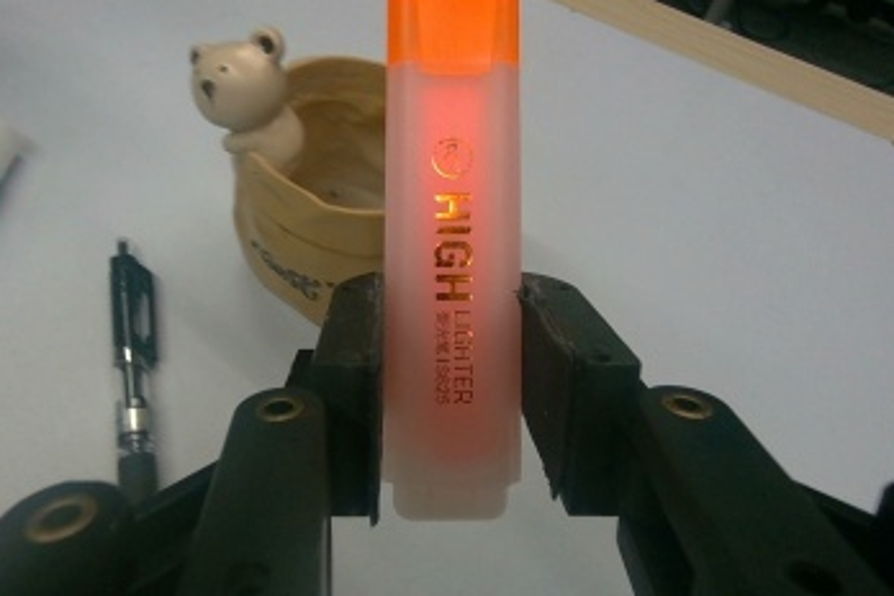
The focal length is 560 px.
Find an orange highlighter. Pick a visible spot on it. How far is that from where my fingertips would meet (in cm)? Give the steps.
Where the fingertips would meet: pixel (446, 319), depth ~ 11.2 cm
Orange highlighter: pixel (450, 463), depth ~ 9.0 cm
Forward = object depth - fingertip depth = 9.0 - 11.2 = -2.2 cm
Right of the fingertips ~ -0.1 cm
Down from the fingertips ~ 2.2 cm
Straight-line distance = sqrt(forward**2 + right**2 + down**2) = sqrt((-2.2)**2 + (-0.1)**2 + 2.2**2) = 3.1 cm
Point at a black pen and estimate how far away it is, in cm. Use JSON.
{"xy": [129, 276], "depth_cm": 22.0}
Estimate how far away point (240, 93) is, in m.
0.152
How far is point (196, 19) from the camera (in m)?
0.341
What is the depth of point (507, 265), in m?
0.086
